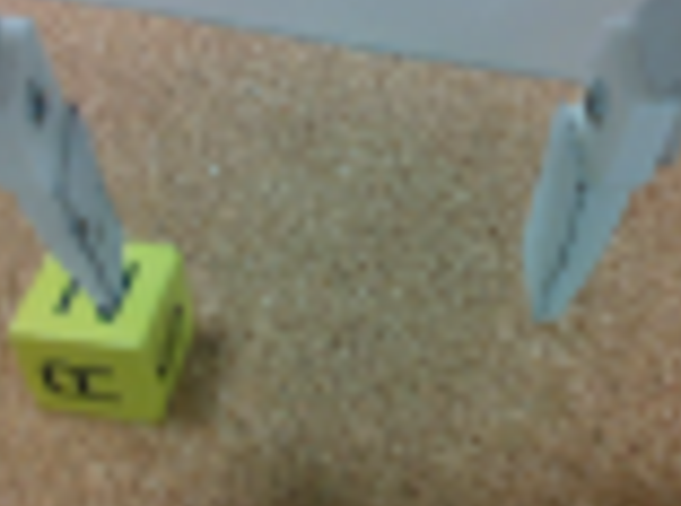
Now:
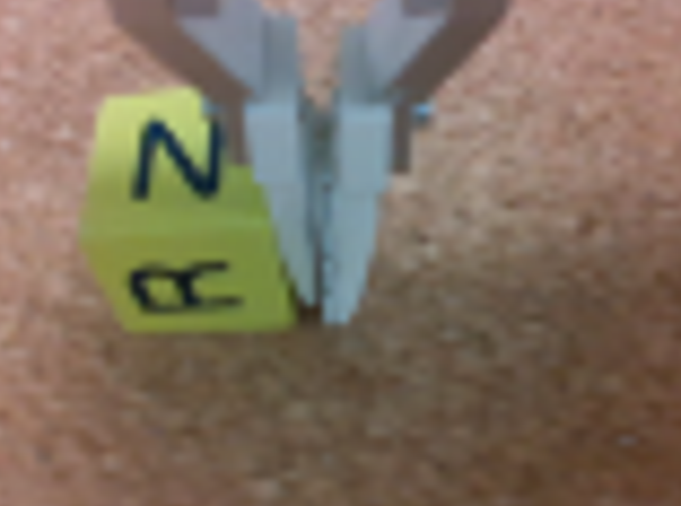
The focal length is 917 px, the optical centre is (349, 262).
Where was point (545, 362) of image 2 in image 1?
[286, 444]
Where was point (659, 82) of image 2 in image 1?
[404, 245]
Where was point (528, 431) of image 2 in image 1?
[264, 493]
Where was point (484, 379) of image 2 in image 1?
[240, 456]
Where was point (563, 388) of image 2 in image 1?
[294, 463]
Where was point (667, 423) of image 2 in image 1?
[362, 490]
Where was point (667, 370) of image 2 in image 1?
[369, 453]
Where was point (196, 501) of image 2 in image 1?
out of view
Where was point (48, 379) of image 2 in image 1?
out of view
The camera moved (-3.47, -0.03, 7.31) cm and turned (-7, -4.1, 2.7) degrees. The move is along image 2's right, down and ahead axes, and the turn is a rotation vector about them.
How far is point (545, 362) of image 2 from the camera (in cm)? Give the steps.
Same point in image 1: (286, 444)
Lens distortion: small
Corrected for the turn = (286, 444) rotated by (7, 4.1, -2.7) degrees = (358, 331)
Disparity in x = 358 − 545 = -187 px
Pixels from centre = 358 − 349 = 9 px
Depth = (focal length × move right − pixels from centre × move ahead) ÷ disparity = (917 × (-3.47) − 9 × 7.31) ÷ (-187) = (-3181.99 − 65.79) ÷ (-187) = -3247.78 ÷ (-187) = 17.4 cm
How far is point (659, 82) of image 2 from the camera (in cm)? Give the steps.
Same point in image 1: (404, 245)
Lens distortion: small
Corrected for the turn = (404, 245) rotated by (7, 4.1, -2.7) degrees = (468, 127)
Disparity in x = 468 − 659 = -191 px
Pixels from centre = 468 − 349 = 119 px
Depth = (focal length × move right − pixels from centre × move ahead) ÷ disparity = (917 × (-3.47) − 119 × 7.31) ÷ (-191) = (-3181.99 − 869.89) ÷ (-191) = -4051.88 ÷ (-191) = 21.2 cm
